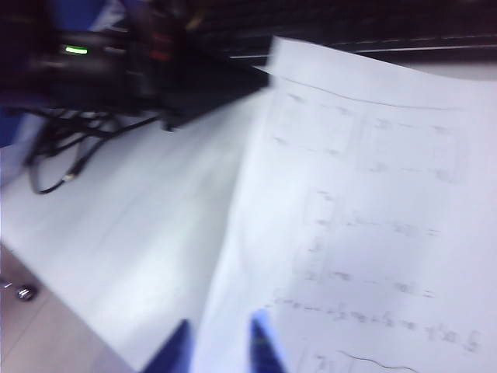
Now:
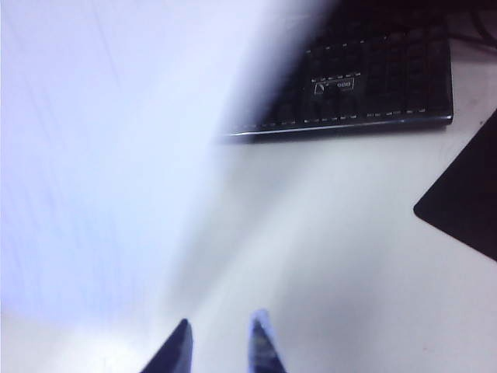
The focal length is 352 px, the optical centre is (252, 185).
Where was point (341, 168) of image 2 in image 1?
[484, 103]
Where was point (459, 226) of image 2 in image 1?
out of view
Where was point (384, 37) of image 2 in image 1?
out of view
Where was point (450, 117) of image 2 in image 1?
out of view
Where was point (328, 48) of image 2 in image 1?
out of view
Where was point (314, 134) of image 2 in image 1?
[449, 58]
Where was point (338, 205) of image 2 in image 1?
[476, 150]
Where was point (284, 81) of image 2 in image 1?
out of view
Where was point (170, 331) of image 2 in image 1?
[250, 271]
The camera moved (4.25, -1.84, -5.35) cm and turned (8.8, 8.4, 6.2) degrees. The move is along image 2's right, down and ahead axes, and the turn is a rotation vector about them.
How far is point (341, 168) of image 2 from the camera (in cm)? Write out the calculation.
Same point in image 1: (484, 103)
Lens distortion: small
Without the rotation = (484, 103) rotated by (-8.8, -8.4, -6.2) degrees = (405, 143)
Disparity in x = 405 − 341 = 64 px
Pixels from centre = 405 − 252 = 153 px
Depth = (focal length × move right − pixels from centre × move ahead) ÷ disparity = (352 × 4.25 − 153 × (-5.35)) ÷ 64 = (1496 − (-818.55)) ÷ 64 = 2314.55 ÷ 64 = 36.2 cm
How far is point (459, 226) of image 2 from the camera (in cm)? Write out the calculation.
Same point in image 1: out of view, so can't triangulate
Depth ≈ 29.3 cm
